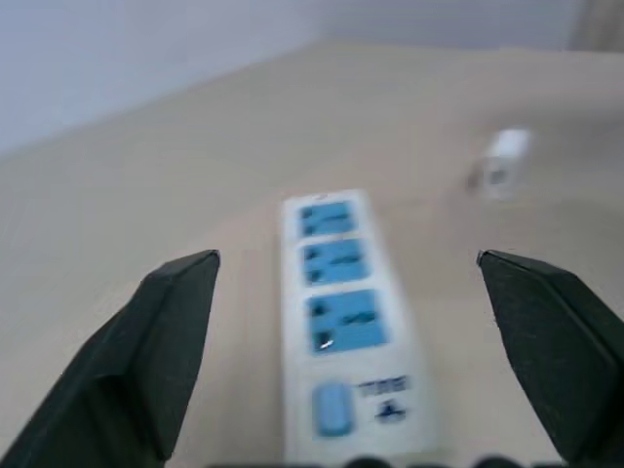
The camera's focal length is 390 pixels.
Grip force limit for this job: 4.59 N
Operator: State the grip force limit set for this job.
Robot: 4.59 N
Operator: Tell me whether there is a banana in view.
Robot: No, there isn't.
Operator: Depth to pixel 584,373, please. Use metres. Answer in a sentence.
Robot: Its depth is about 0.064 meters.
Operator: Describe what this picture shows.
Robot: A white power strip with blue sockets lies on a beige surface between two dark gripper fingers, with a small blurry white object further back.
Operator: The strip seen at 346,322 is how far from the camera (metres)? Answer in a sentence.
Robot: It's roughly 0.175 meters from the lens.
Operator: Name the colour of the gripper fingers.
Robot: Black
